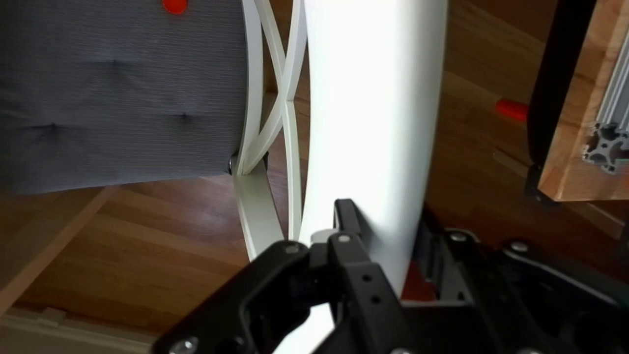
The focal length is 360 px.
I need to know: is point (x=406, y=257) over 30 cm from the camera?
Nope
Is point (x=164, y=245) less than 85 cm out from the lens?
Nope
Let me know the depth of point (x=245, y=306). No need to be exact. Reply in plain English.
It's 9 cm away.
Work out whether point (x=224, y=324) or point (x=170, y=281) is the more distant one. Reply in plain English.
It would be point (x=170, y=281).
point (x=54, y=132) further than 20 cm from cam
Yep
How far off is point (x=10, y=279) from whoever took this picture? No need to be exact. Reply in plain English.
Maybe 54 cm.
